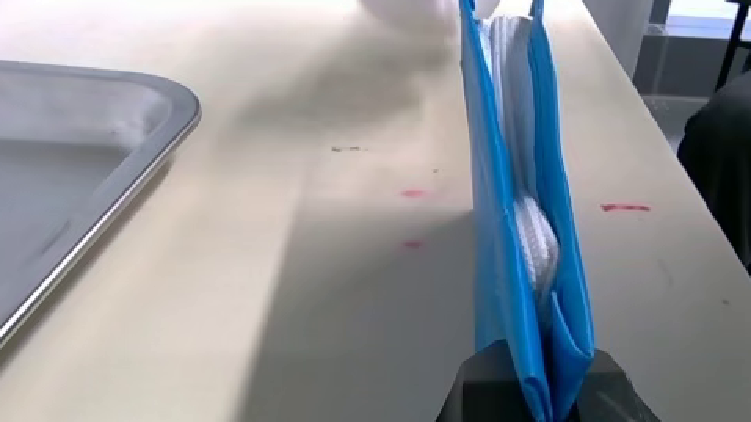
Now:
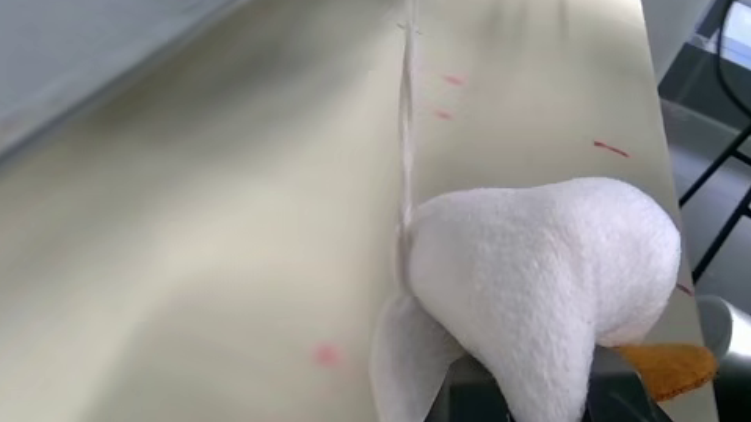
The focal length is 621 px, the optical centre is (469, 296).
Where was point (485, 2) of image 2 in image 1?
[425, 84]
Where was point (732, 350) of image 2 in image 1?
out of view
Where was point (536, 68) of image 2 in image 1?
hidden
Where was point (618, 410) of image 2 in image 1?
on the gripper
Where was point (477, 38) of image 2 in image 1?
[428, 129]
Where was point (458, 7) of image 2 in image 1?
[397, 100]
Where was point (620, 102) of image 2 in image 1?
[615, 144]
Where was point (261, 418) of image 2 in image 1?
out of view
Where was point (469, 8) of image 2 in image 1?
[409, 98]
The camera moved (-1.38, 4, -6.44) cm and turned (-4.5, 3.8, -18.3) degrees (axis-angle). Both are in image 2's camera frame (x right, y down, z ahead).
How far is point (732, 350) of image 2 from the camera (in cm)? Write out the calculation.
Same point in image 1: out of view, so can't triangulate
Depth by eye: about 43.0 cm
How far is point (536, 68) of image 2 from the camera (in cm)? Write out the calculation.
Same point in image 1: hidden, so can't triangulate
Depth by eye: about 36.1 cm
